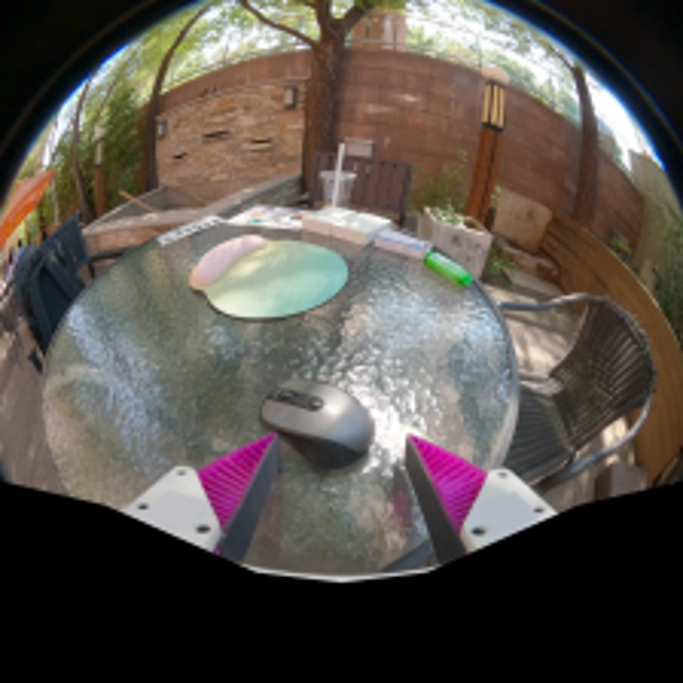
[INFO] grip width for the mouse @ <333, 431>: 2 inches
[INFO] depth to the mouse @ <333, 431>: 8 inches
